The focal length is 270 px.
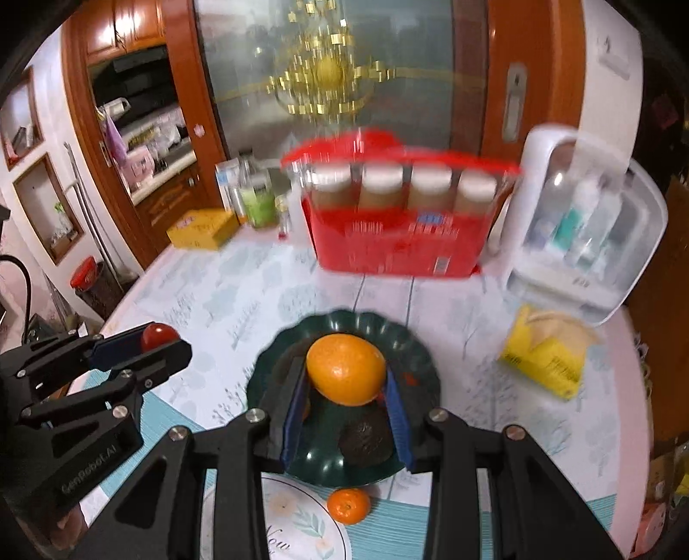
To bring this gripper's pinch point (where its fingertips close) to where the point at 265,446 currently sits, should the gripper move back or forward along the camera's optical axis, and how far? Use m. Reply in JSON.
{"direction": "back", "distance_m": 0.061}

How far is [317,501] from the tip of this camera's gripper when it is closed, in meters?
0.225

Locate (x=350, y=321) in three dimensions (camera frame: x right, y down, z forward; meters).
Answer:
(0.007, 0.036, 0.373)

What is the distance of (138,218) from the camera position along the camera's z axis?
3.160 ft

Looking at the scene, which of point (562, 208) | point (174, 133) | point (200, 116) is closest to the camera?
point (562, 208)

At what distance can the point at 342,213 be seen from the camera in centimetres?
34.7

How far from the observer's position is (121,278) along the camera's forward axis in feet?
3.813

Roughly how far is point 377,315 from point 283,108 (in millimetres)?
481

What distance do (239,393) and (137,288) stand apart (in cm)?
42.9

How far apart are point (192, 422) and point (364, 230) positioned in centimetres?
37.3

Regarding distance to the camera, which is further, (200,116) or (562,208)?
(200,116)

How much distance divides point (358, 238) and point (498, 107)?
36.6 centimetres

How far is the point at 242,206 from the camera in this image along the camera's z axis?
570 millimetres

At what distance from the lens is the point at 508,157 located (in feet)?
1.259

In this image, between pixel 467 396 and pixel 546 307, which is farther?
pixel 546 307

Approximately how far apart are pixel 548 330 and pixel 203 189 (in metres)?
1.811

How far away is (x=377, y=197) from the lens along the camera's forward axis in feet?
1.072

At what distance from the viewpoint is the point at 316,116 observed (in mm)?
454

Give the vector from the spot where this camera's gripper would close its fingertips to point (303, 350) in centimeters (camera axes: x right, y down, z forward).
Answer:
(-5.0, 2.7, 17.1)

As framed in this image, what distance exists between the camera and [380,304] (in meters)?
0.414

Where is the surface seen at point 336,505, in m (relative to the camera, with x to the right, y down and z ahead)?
(-0.009, 0.212, 0.206)

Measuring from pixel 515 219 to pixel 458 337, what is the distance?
0.201 meters

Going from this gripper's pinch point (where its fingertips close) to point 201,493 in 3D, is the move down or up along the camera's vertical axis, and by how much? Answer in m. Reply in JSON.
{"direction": "down", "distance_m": 0.024}

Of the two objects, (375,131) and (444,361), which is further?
(444,361)

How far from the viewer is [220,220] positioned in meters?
0.552

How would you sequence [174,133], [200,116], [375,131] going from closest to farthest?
[375,131] < [200,116] < [174,133]

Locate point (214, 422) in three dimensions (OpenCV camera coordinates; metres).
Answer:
(-0.180, 0.173, 0.300)
